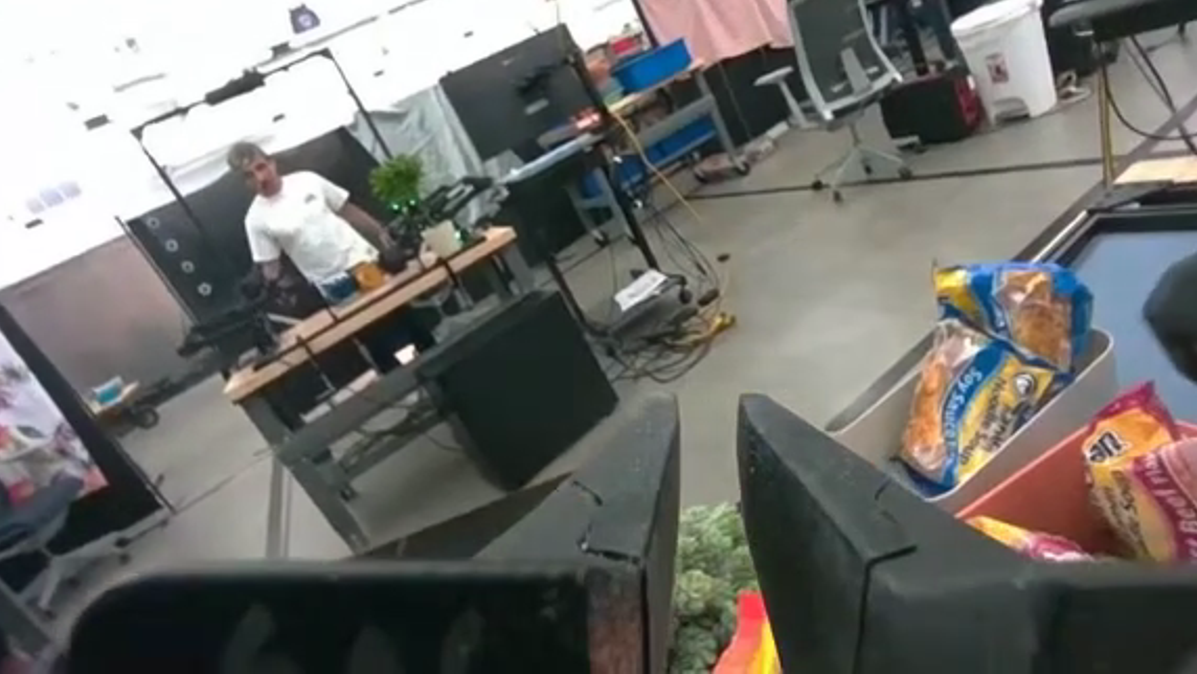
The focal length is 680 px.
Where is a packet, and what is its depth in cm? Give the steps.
Pixel: (982, 390)
Endpoints: (927, 483), (1005, 344)
Span in the image = sqrt((1005 - 927)**2 + (483 - 344)**2) = 159 px
Real span ~ 11.6 cm
Depth = focal length * real span / span in the image = 680 * 11.6 / 159 = 49.6 cm
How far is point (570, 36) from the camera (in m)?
3.189
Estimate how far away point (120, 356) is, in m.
4.110
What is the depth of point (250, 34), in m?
4.143
